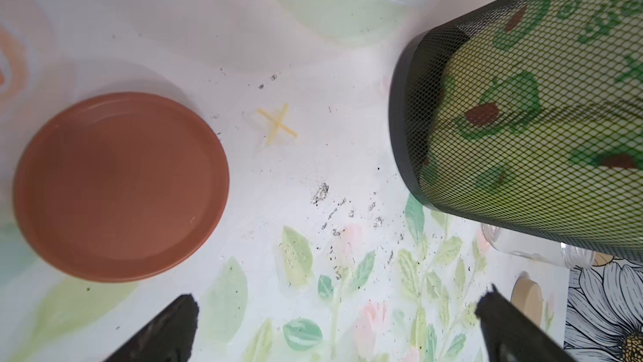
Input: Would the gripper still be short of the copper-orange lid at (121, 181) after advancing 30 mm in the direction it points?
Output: yep
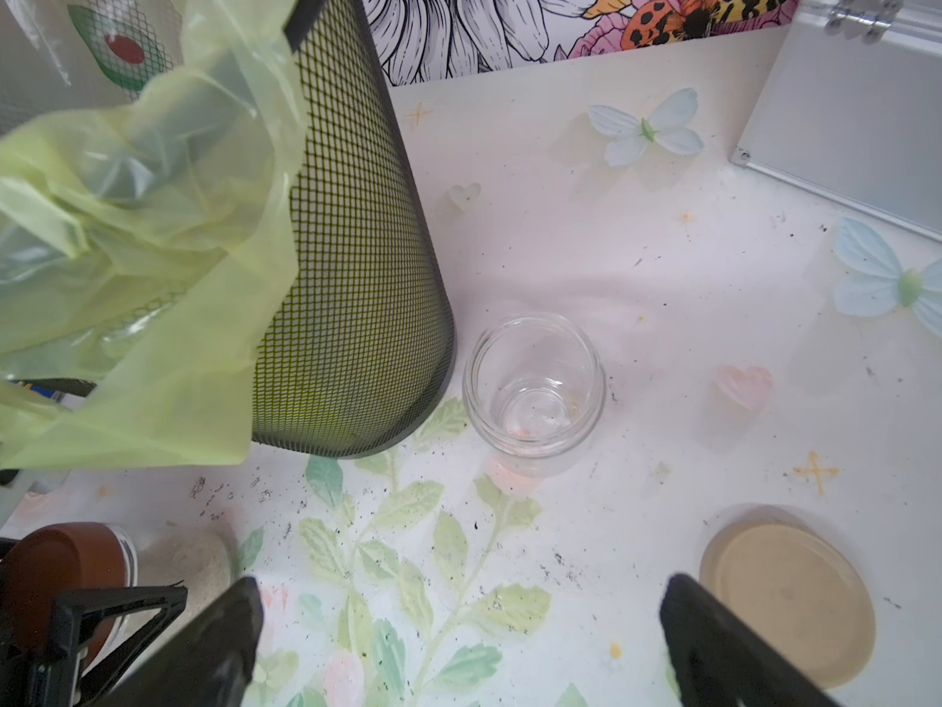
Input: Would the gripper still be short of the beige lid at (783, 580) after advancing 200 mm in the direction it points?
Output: nope
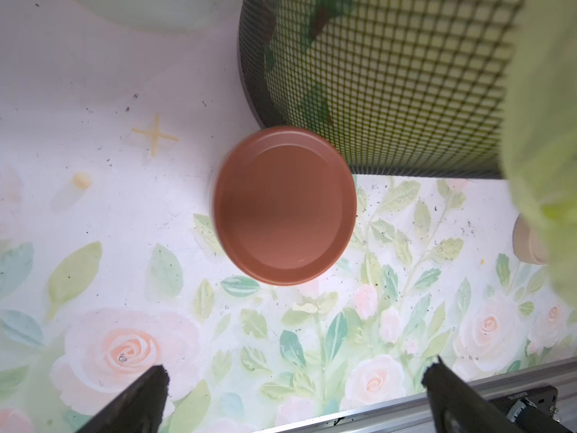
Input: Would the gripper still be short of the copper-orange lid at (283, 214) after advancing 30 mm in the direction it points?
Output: yep
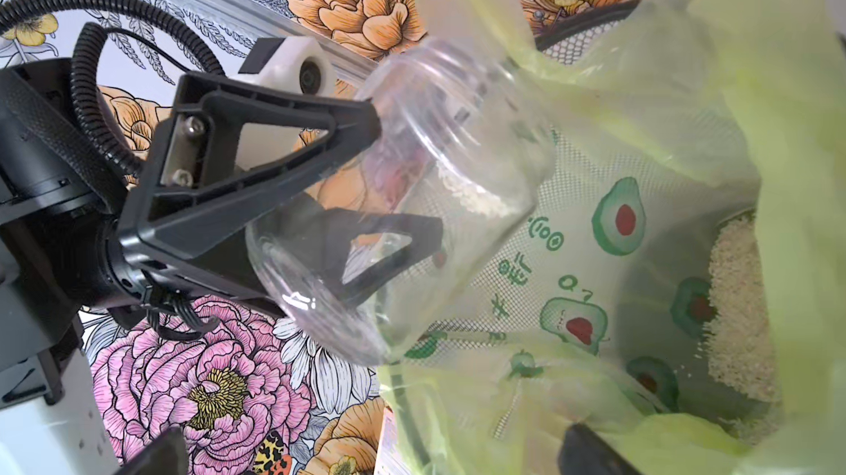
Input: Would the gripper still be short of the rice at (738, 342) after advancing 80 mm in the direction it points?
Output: yep
